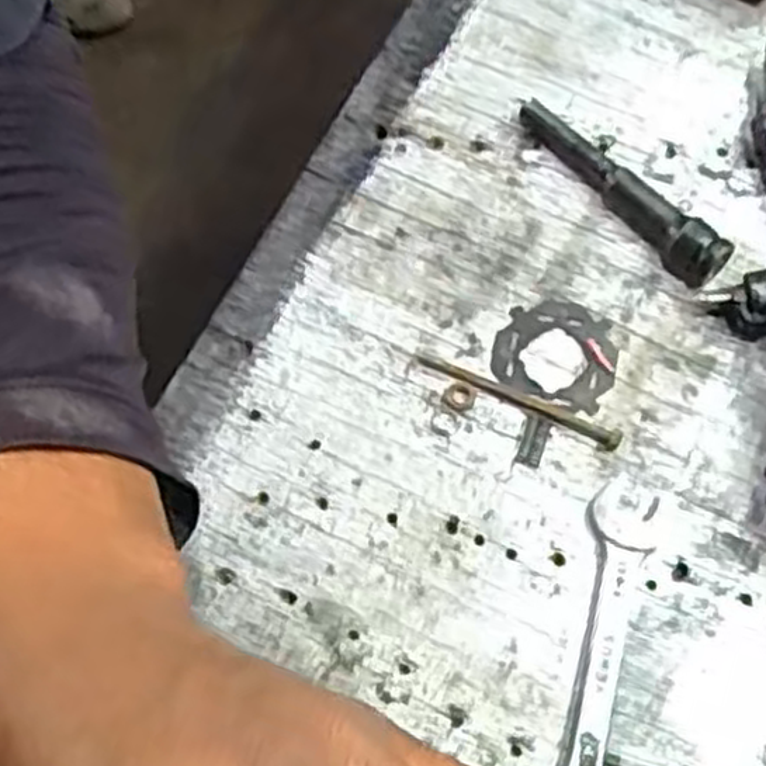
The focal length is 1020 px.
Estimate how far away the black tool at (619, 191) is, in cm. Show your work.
Edge pixels: (519, 113), (719, 272)
Real size across the view ≈ 12.4 cm
Size in pixels = sqrt((719 - 519)^2 + (272 - 113)^2) = 256 px
Depth = focal length * real size / size in pixels = 1020 * 12.4 / 256 = 49.4 cm
